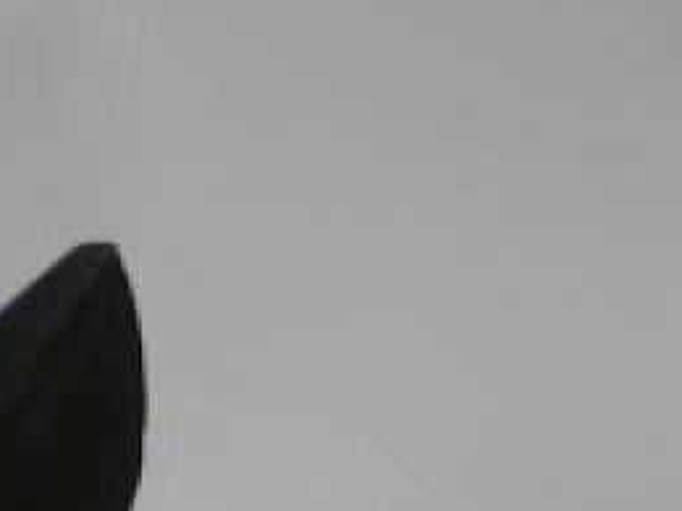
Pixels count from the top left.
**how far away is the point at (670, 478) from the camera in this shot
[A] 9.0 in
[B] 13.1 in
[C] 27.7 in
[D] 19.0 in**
B

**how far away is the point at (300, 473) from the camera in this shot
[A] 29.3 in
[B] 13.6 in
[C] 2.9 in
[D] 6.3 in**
B

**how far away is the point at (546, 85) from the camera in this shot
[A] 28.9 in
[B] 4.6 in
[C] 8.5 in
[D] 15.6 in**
D

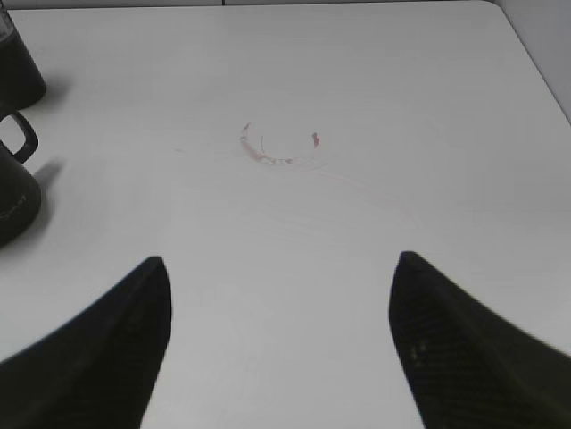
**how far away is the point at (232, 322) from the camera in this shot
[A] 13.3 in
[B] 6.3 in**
A

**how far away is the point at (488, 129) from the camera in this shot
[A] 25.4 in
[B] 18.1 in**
B

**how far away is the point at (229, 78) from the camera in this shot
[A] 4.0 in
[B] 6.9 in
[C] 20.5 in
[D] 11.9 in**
C

